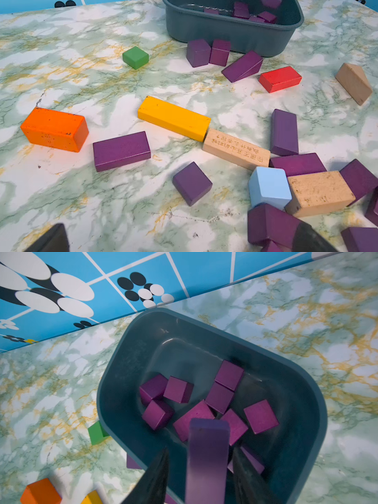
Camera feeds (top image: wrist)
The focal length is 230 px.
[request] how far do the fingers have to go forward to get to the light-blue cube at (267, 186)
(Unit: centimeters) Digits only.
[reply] 10.3
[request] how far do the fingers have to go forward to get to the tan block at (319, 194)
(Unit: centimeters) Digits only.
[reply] 10.1
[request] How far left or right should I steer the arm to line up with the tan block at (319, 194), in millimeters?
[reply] 139 right
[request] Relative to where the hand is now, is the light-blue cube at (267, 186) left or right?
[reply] right
